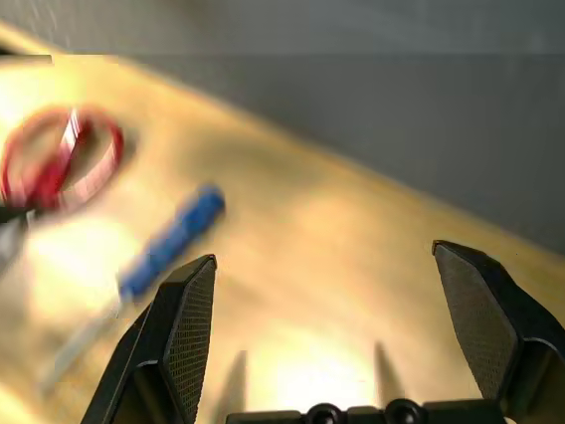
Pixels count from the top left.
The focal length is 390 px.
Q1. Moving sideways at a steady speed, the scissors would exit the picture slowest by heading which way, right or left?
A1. right

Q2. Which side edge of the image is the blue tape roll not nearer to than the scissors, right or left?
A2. left

